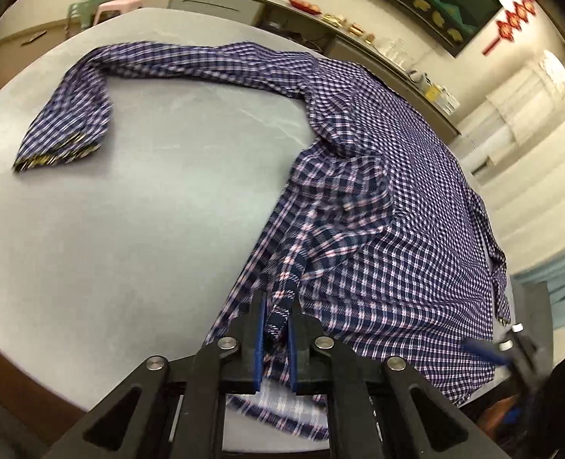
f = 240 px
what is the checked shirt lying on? the checked shirt is lying on a pale grey table.
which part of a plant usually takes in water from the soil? the roots
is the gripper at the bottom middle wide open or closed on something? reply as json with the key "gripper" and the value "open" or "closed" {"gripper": "closed"}
Pixel (x=184, y=412) is it farther from camera than the counter seen at (x=132, y=222)? (yes/no) No
If I'm looking through this camera, how far away is pixel (x=170, y=97)? About 208 millimeters
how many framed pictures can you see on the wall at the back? there's one framed picture.
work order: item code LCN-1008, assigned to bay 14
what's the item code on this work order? LCN-1008
